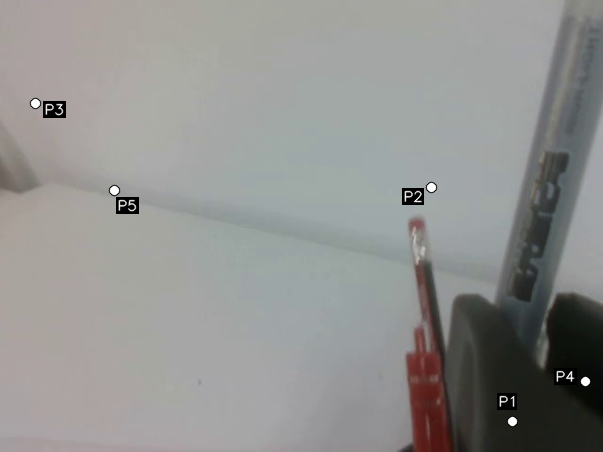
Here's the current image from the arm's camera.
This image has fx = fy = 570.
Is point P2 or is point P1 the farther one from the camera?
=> Point P2.
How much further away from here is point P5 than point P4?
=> Approx. 66.4 cm.
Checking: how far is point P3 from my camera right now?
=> Approx. 75.9 cm.
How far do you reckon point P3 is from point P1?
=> Approx. 80.6 cm.
